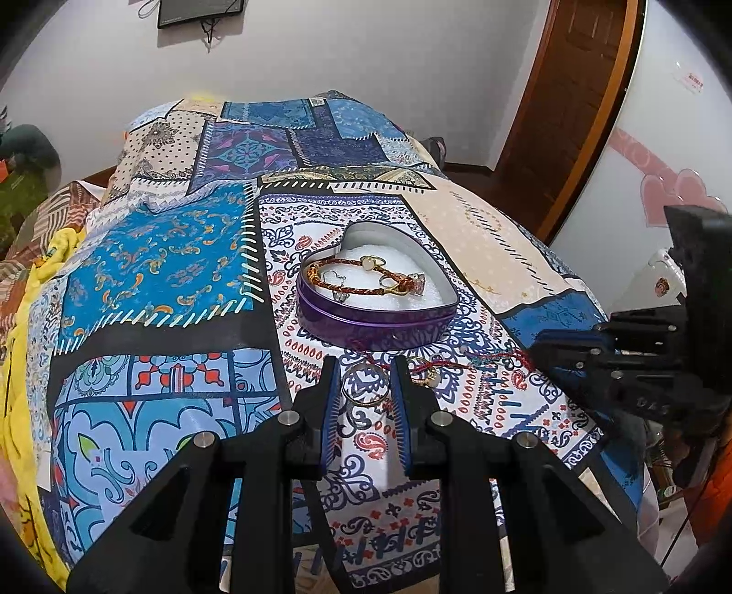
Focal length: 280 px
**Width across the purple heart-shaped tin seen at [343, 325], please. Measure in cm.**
10.0 centimeters

